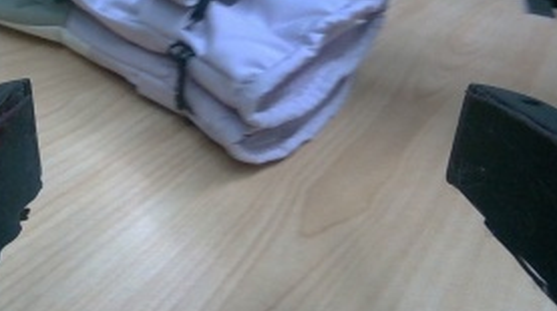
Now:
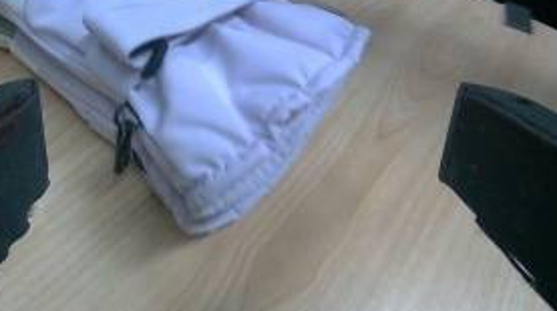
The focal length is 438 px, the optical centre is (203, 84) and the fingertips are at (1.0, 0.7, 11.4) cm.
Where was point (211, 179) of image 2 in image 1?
[261, 75]
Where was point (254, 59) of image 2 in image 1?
[289, 3]
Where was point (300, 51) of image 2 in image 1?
out of view
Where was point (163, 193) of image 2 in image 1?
[216, 124]
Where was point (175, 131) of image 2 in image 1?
[225, 45]
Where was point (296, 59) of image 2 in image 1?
[326, 0]
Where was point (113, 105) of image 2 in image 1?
[163, 57]
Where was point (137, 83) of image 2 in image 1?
[188, 24]
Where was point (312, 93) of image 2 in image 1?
[345, 13]
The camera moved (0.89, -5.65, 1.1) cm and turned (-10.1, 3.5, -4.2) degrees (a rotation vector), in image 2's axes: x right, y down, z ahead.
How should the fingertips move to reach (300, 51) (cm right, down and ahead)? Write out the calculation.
In image 1: out of view, so can't triangulate
Depth ~ 16.7 cm
Right of the camera = (x - centre x) * depth / focal length = (300 - 203) * 16.7 / 438 = 3.7 cm
Down from the camera = (y - centre y) * depth / focal length = (51 - 84) * 16.7 / 438 = -1.3 cm
Offset = (right, down, depth) - fingertips = (3.7, -1.3, 16.7) - (1.0, 0.7, 11.4) = (2.7, -2.0, 5.3) cm
If I closed now, would that point be between the fingertips? no
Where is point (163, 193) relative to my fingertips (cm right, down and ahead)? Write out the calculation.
In image 1: (216, 124)
Lens distortion: small
With the camera's turn undone = (216, 124) rotated by (10.1, -3.5, 4.2) degrees = (189, 46)
Shift in y = 46 - 193 = -147 px
Pixels from centre = 46 - 84 = -38 px
Depth = (focal length * move down - pixels from centre * move ahead) / shift = (438 * (-5.65) - (-38) * 1.1) / (-147) = (-2474.7 - (-41.8)) / (-147) = -2432.9 / (-147) = 16.6 cm
Right of the camera = (x - centre x) * depth / focal length = (163 - 203) * 16.6 / 438 = -1.5 cm
Down from the camera = (y - centre y) * depth / focal length = (193 - 84) * 16.6 / 438 = 4.1 cm
Offset = (right, down, depth) - fingertips = (-1.5, 4.1, 16.6) - (1.0, 0.7, 11.4) = (-2.5, 3.4, 5.2) cm
If I closed now, would that point be between the fingertips? no
